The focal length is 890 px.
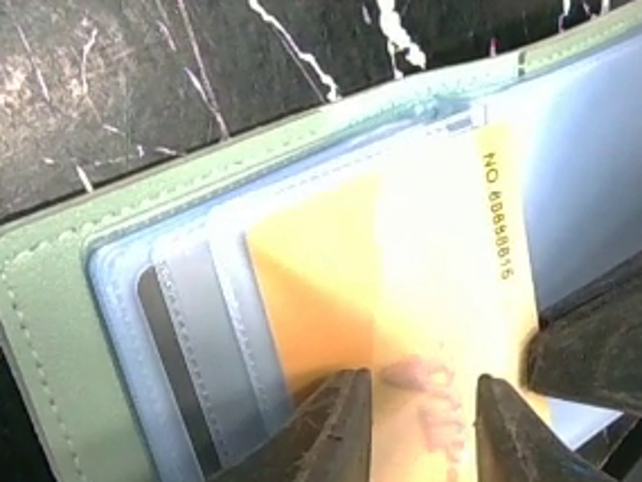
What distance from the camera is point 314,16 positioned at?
14.3cm

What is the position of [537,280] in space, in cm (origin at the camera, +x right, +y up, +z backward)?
(4.6, -0.8, -18.2)

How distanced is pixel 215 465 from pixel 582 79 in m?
0.105

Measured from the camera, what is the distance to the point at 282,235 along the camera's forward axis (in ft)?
0.460

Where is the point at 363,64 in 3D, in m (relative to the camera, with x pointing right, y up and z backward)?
(0.008, 0.030, -0.152)

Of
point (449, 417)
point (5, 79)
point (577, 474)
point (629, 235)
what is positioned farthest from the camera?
point (629, 235)

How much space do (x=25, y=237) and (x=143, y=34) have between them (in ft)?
0.104

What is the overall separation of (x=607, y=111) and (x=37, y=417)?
12.8 centimetres

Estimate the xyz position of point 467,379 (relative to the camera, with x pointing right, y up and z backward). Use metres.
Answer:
(0.028, -0.027, -0.166)

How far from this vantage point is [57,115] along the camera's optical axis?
0.120 metres

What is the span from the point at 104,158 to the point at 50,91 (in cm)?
1.1

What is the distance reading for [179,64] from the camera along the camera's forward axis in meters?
0.130

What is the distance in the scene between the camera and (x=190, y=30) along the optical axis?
0.426 ft

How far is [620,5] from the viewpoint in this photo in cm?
19.9

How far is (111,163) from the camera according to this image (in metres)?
0.126

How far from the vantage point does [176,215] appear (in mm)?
131

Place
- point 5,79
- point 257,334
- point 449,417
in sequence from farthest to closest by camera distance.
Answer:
point 449,417, point 257,334, point 5,79

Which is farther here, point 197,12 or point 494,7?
point 494,7

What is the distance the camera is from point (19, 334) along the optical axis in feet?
0.395

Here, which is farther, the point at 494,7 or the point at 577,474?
the point at 494,7

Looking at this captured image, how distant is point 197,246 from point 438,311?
0.050m

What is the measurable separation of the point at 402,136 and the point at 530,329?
0.051 m
